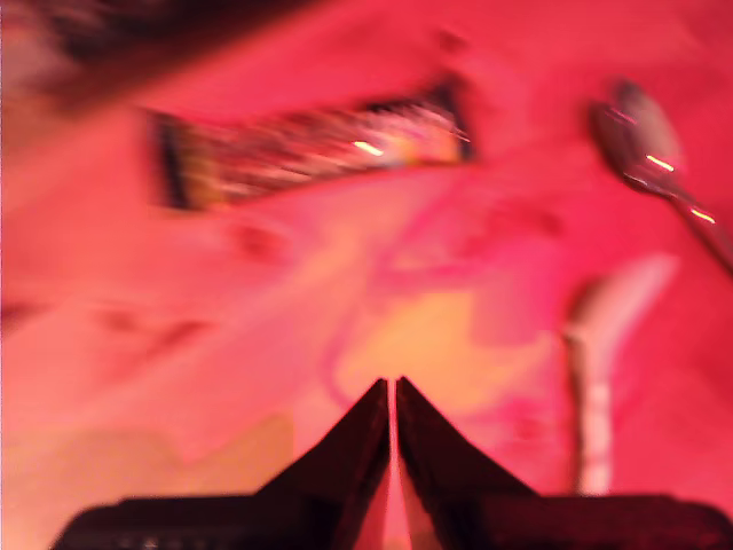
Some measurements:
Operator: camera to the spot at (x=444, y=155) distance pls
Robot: about 0.260m
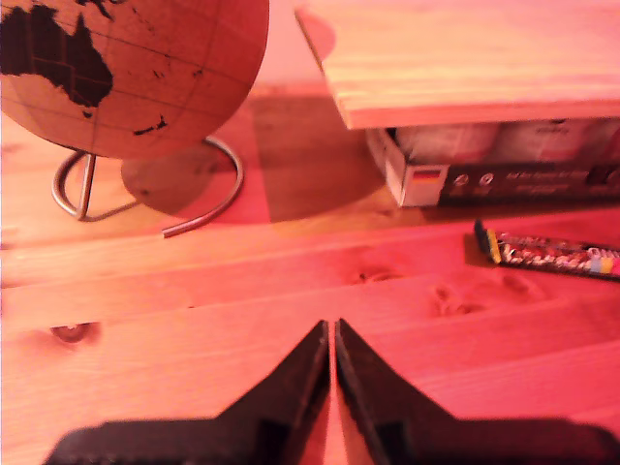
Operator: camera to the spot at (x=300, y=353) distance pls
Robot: about 0.107m
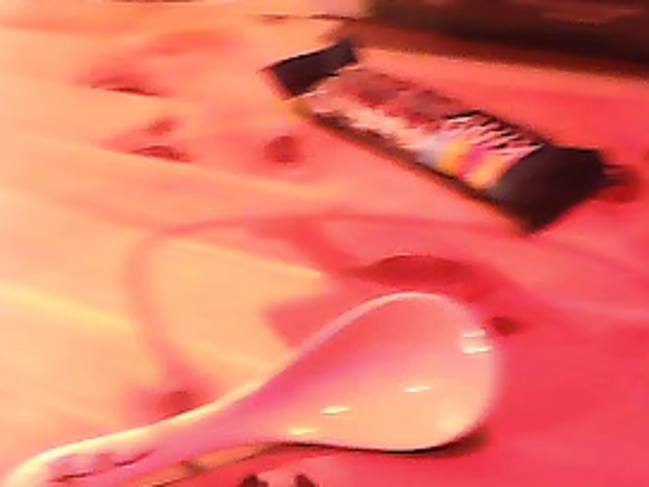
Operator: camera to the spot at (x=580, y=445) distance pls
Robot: about 0.313m
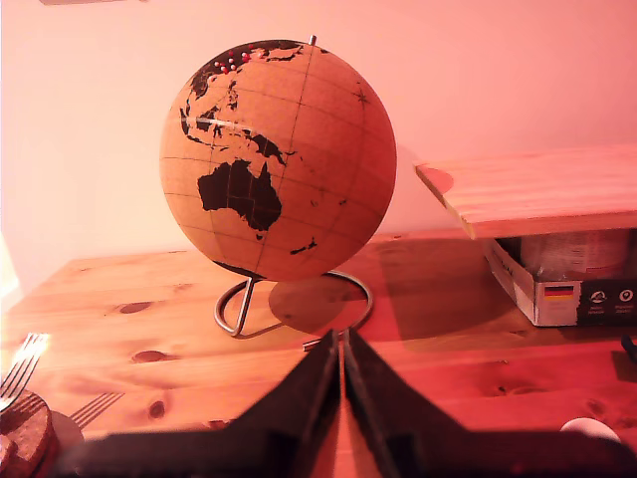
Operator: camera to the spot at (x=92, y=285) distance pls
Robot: about 0.752m
